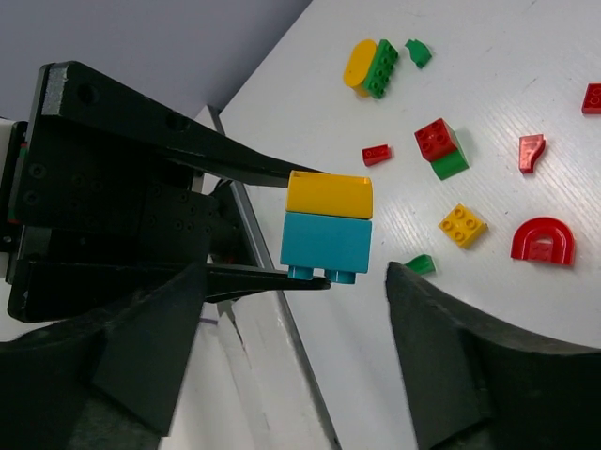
Query: First claim: the yellow brick at (324,194) is not nearer the camera than the yellow half-round lego at (363,52). Second claim: the yellow half-round lego at (363,52) is not nearer the camera than the yellow brick at (324,194). Which is mistaken, the first claim or the second claim?
Result: the first claim
Query: If a depth cutoff kept only the closer of the yellow half-round lego at (363,52) and the yellow brick at (324,194), would the yellow half-round lego at (363,52) be cut out?
Result: yes
